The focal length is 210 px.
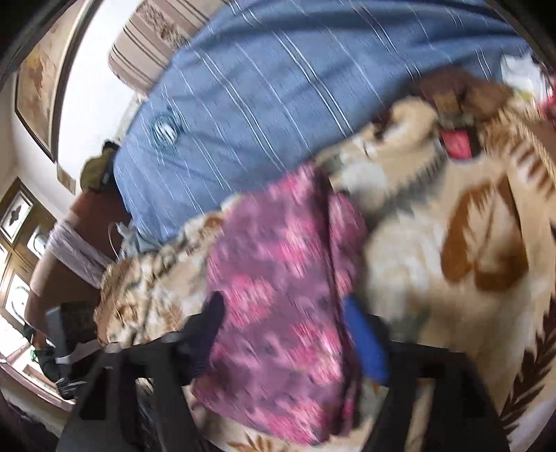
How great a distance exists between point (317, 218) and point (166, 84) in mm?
534

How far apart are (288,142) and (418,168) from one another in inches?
9.35

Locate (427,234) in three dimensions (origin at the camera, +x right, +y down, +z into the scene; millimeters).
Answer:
(140, -3, 169)

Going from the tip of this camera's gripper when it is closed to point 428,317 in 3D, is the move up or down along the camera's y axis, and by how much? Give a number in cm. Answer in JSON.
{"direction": "down", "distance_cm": 2.8}

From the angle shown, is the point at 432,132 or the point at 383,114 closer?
the point at 432,132

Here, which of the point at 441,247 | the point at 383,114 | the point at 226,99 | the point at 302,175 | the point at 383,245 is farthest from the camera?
the point at 226,99

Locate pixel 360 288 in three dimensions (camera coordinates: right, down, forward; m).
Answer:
(0.074, 0.047, 0.185)

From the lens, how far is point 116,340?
1.556 feet

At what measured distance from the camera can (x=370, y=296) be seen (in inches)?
6.89

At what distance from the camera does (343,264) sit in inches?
7.07

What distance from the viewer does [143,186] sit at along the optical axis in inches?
24.36

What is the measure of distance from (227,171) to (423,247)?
42.9 centimetres

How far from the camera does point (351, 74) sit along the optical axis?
0.253 meters

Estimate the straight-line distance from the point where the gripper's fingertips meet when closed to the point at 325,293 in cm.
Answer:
5.4

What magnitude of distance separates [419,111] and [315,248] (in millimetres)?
250

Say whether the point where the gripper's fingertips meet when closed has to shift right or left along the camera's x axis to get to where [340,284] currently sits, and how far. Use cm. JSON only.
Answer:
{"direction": "right", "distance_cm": 4.9}

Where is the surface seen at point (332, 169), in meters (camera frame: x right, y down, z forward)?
(0.085, -0.113, 0.333)

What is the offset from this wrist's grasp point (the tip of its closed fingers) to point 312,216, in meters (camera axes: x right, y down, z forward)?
(0.029, -0.057, 0.068)

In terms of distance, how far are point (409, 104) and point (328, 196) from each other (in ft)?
0.660

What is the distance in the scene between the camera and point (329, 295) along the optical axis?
166 mm

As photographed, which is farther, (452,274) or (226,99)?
(226,99)

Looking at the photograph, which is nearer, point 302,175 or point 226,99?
point 302,175

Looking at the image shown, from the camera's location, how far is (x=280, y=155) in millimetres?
393

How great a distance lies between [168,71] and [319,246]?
576 mm

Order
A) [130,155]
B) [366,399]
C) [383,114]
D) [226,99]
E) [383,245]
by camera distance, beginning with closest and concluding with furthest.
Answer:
1. [366,399]
2. [383,245]
3. [383,114]
4. [226,99]
5. [130,155]

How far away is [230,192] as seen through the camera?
19.62 inches

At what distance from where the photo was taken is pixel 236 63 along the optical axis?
0.311 meters
